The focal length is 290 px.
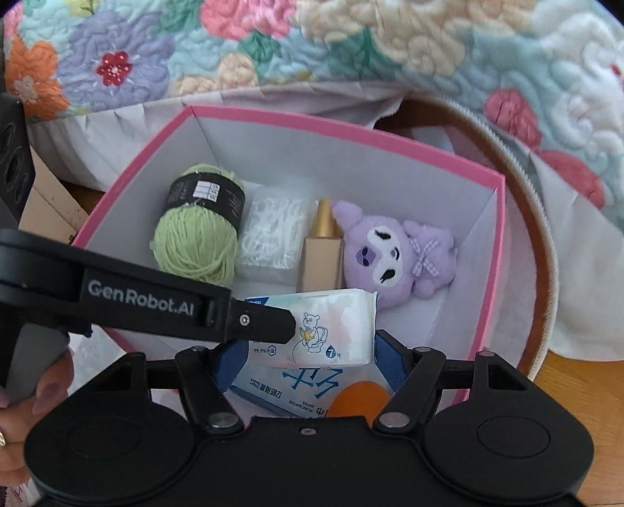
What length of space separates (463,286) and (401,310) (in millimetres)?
58

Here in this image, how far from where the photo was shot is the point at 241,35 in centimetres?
19.8

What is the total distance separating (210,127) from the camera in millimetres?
250

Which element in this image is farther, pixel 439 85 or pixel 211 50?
pixel 211 50

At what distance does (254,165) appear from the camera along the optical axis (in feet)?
0.91

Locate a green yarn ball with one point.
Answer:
[195,241]

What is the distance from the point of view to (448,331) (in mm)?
189

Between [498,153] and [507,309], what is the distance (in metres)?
0.13

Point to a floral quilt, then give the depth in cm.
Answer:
(233, 51), 21.4 cm

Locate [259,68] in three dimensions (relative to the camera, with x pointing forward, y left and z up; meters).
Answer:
(0.221, 0.046, 0.190)

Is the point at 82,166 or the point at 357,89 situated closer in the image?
the point at 357,89

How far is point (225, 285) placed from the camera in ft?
0.76

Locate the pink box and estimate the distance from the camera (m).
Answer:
[495, 250], 0.142 m

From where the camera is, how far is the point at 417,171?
0.19m

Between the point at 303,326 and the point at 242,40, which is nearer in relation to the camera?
the point at 303,326

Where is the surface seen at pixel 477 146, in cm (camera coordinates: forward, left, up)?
(17.7, -12.7, 9.4)

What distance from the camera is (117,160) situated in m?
0.30

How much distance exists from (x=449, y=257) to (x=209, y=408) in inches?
8.61

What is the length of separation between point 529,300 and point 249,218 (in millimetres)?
261

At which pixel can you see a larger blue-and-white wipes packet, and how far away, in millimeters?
(296, 390), 203 millimeters

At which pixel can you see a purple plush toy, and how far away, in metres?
(394, 253), 0.216 metres

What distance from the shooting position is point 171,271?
20.8cm

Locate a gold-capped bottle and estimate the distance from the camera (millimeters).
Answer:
(321, 245), 234 millimeters
